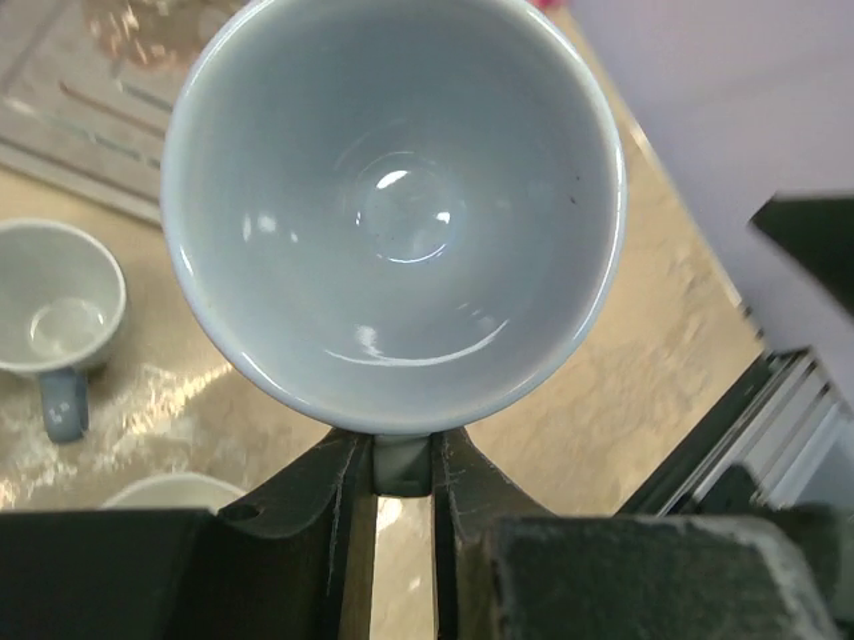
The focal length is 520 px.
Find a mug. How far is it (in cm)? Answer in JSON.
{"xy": [63, 296], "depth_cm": 29.2}
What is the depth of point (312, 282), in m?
0.13
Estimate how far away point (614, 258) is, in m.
0.10
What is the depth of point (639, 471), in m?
0.46
